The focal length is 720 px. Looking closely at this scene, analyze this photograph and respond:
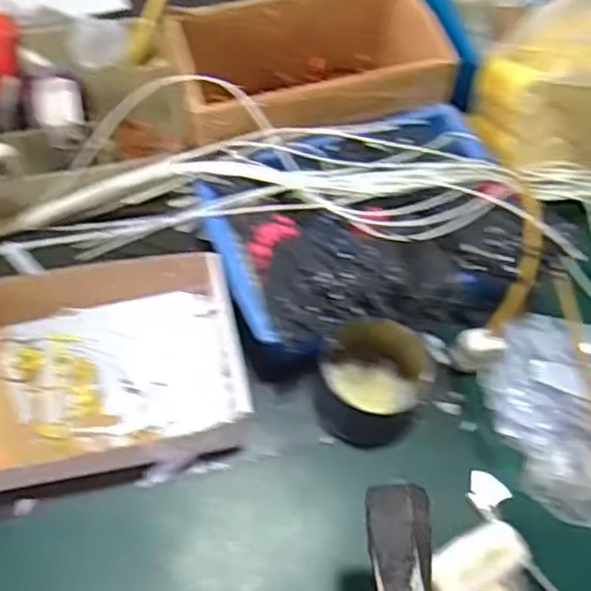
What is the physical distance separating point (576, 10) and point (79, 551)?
0.69m

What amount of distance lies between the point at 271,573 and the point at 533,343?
0.34 metres

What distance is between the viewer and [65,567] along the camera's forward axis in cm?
60.6

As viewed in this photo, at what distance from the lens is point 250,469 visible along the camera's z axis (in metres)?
0.66

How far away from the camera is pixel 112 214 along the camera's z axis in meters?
0.79

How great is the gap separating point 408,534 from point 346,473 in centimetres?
21.3

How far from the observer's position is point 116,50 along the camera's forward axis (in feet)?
2.36

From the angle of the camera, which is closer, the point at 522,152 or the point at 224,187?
the point at 224,187

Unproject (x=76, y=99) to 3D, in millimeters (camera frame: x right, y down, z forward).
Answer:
(-225, -200, 730)

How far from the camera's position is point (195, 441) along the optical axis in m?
0.68

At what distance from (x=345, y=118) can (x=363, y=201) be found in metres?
0.14

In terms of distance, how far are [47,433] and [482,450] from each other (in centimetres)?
41.5

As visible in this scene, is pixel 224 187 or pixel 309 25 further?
pixel 309 25

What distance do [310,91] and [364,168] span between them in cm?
11.8

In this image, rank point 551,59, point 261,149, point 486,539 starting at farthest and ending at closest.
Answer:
point 551,59 → point 261,149 → point 486,539

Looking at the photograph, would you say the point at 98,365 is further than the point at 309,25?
No

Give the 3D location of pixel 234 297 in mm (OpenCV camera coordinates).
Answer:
(-58, 2, 673)

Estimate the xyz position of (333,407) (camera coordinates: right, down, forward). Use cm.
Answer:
(3.6, 10.9, 69.7)

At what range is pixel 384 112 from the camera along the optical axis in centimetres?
77.9

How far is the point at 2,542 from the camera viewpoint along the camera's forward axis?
61.0cm

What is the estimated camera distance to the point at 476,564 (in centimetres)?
60.1

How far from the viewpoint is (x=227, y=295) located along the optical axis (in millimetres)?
678

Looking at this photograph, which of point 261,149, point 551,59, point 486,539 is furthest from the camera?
point 551,59
